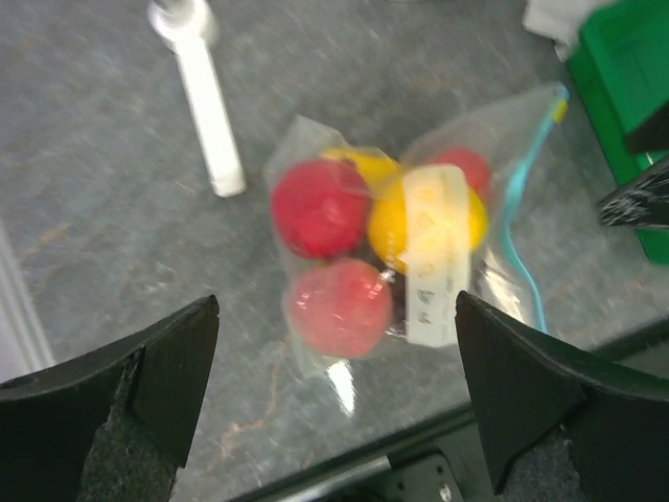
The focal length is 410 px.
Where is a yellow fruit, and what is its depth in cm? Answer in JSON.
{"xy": [387, 227], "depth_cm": 26.2}
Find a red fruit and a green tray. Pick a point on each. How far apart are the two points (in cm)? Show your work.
Red fruit: at (321, 201), depth ≈ 27.7 cm
Green tray: at (609, 72), depth ≈ 33.7 cm
Offset across the image ≈ 26.4 cm
Depth offset = 33.7 - 27.7 = 6.0 cm
Straight-line distance = √(offset across the image² + depth offset²) = √(26.4² + 6.0²) = 27.1 cm
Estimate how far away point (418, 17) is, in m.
0.41
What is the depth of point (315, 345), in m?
0.29
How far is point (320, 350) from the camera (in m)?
0.29
